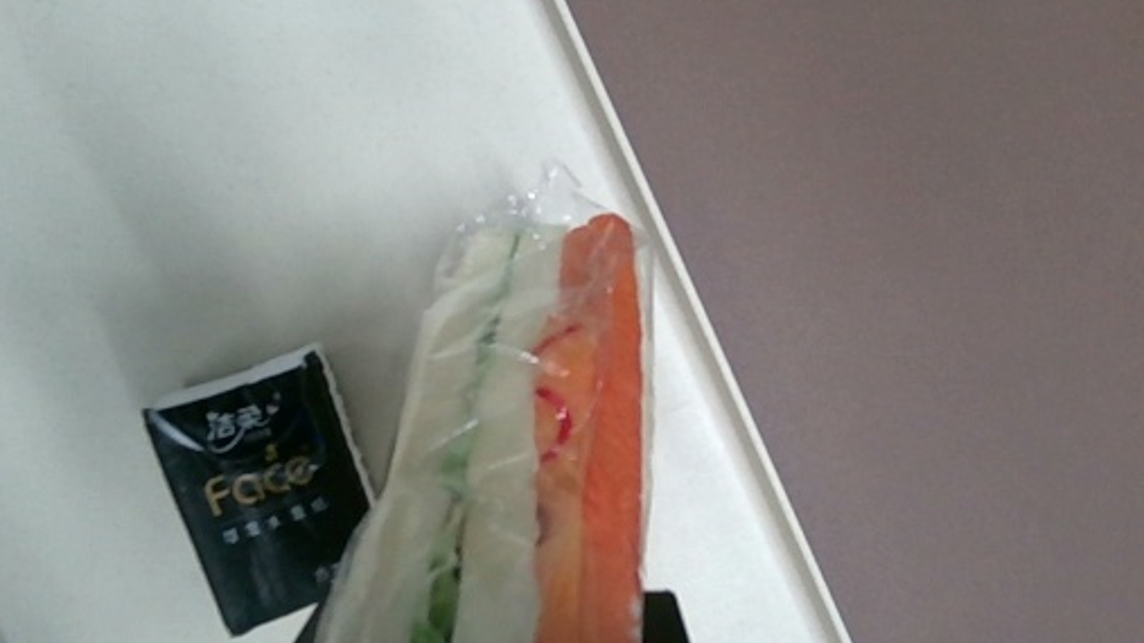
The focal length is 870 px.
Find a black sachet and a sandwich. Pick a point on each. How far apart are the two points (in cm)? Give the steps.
Black sachet: at (258, 490), depth ≈ 25.5 cm
Sandwich: at (506, 508), depth ≈ 14.1 cm
Gap across the image ≈ 8.2 cm
Depth gap = 25.5 - 14.1 = 11.4 cm
Total distance = √(gap across the image² + depth gap²) = √(8.2² + 11.4²) = 14.0 cm
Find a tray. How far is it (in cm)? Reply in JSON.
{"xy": [100, 125], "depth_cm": 27.7}
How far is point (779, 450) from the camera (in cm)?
30.9
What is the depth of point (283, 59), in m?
0.283
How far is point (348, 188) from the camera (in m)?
0.287
